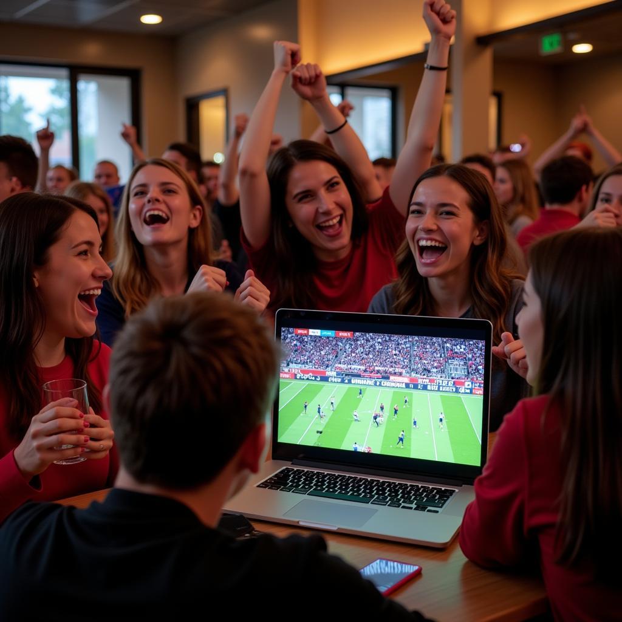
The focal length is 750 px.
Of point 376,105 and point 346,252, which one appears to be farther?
point 376,105

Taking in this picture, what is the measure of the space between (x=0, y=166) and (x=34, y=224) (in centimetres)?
191

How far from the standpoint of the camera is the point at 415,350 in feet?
5.48

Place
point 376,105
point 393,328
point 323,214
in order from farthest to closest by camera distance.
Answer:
point 376,105, point 323,214, point 393,328

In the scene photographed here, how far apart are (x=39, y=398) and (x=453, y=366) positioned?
0.93 metres

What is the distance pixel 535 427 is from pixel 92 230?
1.25 meters

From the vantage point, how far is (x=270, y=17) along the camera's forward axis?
7.37m

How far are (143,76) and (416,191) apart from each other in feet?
24.0

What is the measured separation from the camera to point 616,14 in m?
4.86

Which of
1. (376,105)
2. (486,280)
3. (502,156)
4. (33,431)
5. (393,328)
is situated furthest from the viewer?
(376,105)

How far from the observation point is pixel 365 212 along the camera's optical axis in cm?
298

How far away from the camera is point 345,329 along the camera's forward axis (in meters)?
1.74

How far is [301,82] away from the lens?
9.88ft

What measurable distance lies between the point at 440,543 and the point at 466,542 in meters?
0.07

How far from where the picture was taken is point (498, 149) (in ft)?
19.9

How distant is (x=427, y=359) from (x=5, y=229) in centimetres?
103

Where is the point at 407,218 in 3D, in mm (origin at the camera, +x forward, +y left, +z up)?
(2412, -310, 295)

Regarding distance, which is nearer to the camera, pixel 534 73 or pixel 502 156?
pixel 502 156

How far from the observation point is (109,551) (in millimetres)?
851

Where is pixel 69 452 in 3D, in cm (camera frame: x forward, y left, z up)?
(144, 46, -27)

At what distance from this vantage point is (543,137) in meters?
9.38

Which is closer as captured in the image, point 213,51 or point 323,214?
point 323,214

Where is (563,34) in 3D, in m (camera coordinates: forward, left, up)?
(5.31, -1.78, 1.95)
